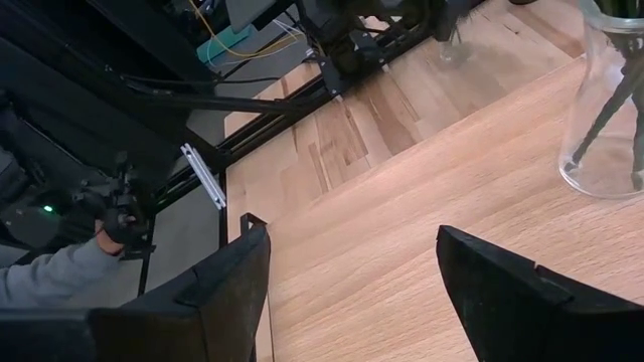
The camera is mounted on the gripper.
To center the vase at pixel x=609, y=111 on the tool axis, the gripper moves 14 centimetres right and 3 centimetres up.
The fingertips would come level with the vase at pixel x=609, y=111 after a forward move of 8 centimetres.
